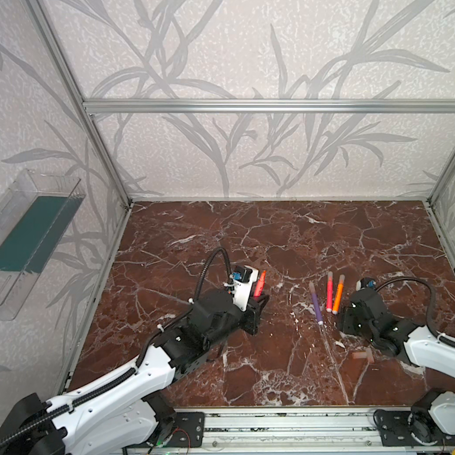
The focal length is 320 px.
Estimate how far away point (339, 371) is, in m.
0.841
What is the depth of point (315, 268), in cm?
104.4
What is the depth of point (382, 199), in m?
1.247
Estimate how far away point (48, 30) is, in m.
0.791
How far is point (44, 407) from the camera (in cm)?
43.0
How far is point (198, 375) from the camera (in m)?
0.836
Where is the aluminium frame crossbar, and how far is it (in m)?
(264, 106), 0.971 m
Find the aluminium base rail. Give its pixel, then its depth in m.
(254, 429), 0.766 m
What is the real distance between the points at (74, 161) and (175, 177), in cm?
33.3
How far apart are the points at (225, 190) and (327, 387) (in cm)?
77.0
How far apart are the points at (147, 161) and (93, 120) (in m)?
0.213
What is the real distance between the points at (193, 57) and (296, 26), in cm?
28.8
